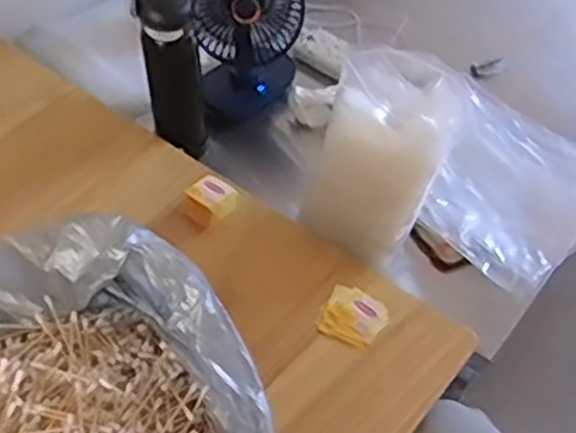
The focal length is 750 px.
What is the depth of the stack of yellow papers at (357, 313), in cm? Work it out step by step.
Edges: (325, 302), (379, 333)
Actual size ≈ 6.7 cm
Size in pixels = √((379 − 325)² + (333 − 302)²) = 62 px
Depth = focal length × actual size / size in pixels = 750 × 6.7 / 62 = 81.0 cm
